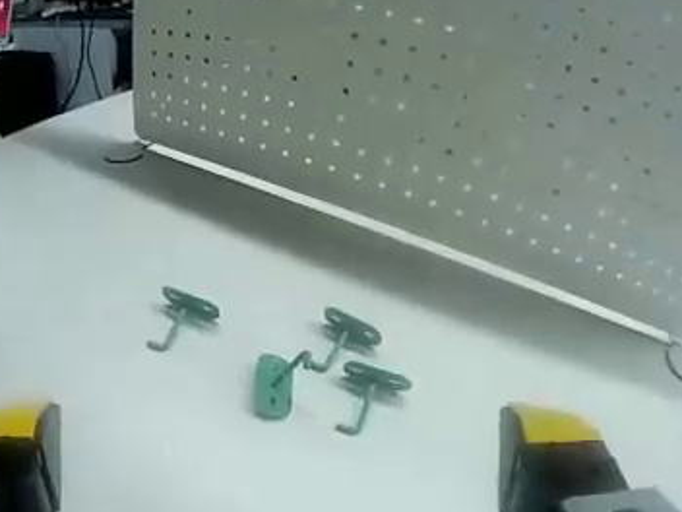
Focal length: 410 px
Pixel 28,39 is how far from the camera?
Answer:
68.3 inches
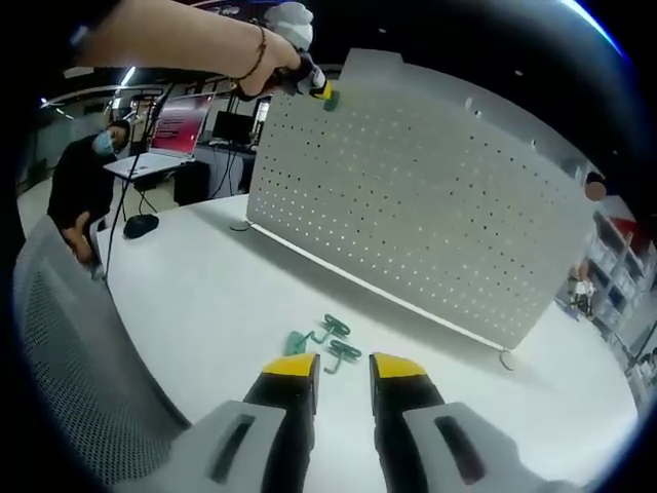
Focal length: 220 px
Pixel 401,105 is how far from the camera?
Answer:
11.6 inches
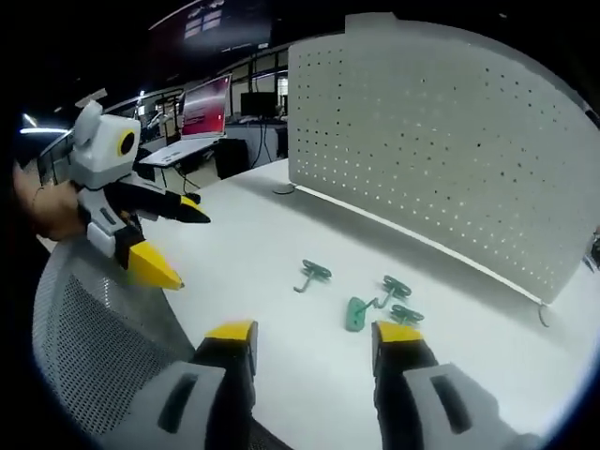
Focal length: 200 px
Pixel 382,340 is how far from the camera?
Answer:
3.0 inches
